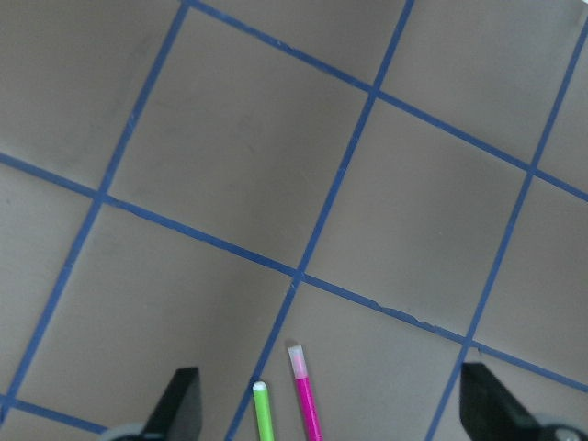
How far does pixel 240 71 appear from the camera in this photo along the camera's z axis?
48.8 cm

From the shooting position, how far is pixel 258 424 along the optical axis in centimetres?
49.7

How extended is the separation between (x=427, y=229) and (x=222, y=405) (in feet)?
1.065

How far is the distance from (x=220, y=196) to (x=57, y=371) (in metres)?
0.260

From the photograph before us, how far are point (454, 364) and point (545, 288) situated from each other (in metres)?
0.160

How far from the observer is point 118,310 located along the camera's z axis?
1.548 ft

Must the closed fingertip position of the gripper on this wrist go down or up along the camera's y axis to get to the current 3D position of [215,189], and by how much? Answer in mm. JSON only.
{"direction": "up", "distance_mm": 93}

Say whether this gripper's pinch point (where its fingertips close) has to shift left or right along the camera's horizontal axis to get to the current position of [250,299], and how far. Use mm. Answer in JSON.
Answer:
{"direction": "left", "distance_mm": 65}

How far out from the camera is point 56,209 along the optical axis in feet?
1.500

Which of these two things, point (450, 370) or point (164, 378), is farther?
point (450, 370)

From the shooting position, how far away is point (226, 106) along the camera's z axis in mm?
486

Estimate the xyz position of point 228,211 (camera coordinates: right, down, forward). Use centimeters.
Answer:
(-7.8, -1.0, 49.0)

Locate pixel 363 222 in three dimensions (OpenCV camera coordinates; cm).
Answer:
(8.2, 0.3, 51.9)

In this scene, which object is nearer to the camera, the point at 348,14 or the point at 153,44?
the point at 153,44

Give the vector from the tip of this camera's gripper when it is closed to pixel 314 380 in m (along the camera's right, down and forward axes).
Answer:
(0.011, 0.135, 0.354)

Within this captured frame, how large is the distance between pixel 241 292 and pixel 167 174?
158mm

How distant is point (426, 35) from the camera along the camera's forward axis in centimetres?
52.7

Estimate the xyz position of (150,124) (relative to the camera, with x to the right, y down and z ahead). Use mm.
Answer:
(-161, -106, 472)

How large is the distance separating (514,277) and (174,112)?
0.472 m

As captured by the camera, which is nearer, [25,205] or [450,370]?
[25,205]

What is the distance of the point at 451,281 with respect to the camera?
0.542 metres

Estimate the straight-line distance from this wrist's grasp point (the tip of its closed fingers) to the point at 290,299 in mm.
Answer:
348

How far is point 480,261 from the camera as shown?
54.9cm

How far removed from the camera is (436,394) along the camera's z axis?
21.40 inches

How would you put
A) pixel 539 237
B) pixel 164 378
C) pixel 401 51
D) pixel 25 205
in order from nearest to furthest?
1. pixel 25 205
2. pixel 164 378
3. pixel 401 51
4. pixel 539 237

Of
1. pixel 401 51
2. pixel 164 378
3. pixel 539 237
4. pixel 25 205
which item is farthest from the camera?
pixel 539 237

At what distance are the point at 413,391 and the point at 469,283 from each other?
0.154m
